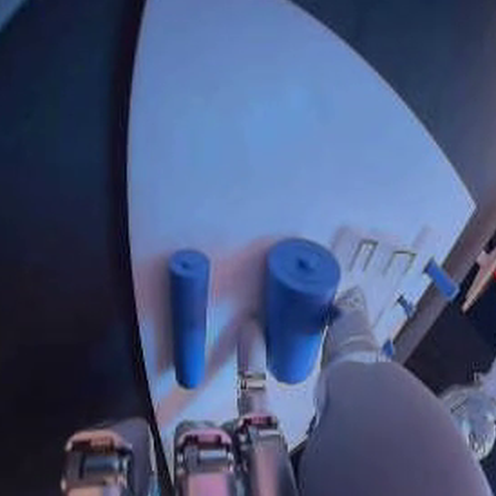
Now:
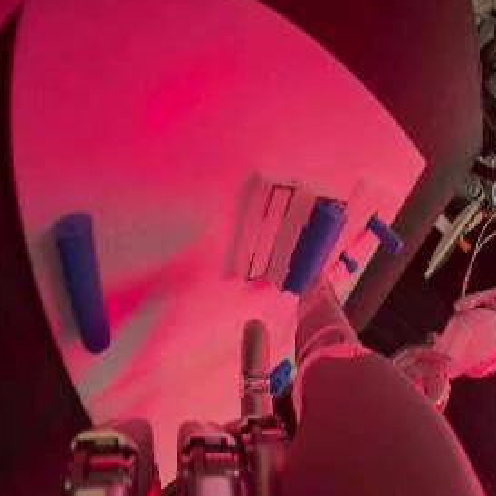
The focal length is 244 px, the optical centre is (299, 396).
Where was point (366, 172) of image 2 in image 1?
[428, 221]
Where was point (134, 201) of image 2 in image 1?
[242, 245]
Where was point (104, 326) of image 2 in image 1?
[202, 364]
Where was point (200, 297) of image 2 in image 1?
hidden
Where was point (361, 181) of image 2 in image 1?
[423, 230]
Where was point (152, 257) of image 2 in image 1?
[250, 299]
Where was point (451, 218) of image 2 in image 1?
[489, 250]
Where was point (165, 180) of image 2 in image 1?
[271, 227]
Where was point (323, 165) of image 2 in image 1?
[396, 218]
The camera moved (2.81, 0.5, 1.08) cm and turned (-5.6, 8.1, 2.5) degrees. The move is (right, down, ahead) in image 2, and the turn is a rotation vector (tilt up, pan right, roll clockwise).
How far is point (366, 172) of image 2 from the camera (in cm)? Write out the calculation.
In image 1: (428, 221)
Lens distortion: too large to triangulate
Estimated depth: about 17.7 cm
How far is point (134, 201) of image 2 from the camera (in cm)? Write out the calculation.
In image 1: (242, 245)
Lens distortion: too large to triangulate
Estimated depth: about 7.4 cm
